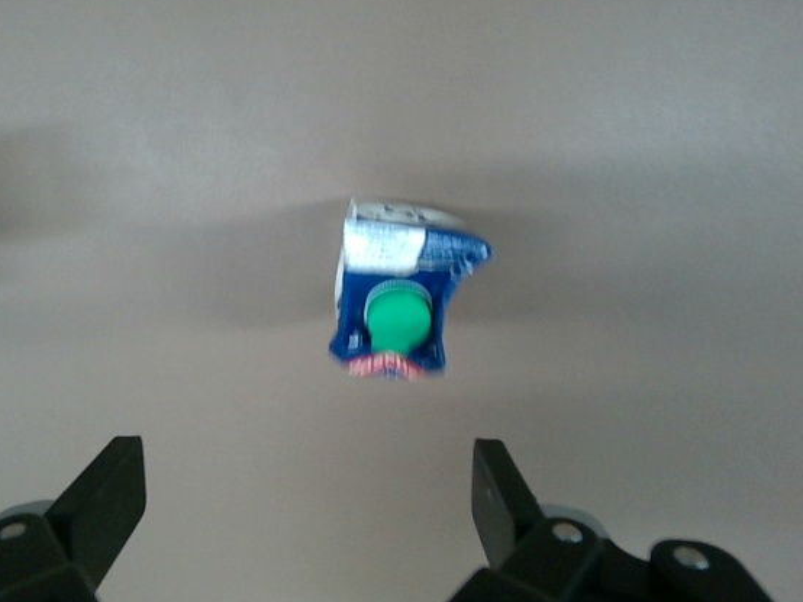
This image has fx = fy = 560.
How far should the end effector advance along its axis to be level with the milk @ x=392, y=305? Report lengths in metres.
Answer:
0.104 metres
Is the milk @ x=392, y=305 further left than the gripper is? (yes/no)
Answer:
No
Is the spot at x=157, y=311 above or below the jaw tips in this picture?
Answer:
Above
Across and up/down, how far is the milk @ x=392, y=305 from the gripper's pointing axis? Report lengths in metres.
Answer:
0.033 metres to the right, 0.033 metres up
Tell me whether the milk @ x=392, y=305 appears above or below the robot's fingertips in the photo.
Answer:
Above
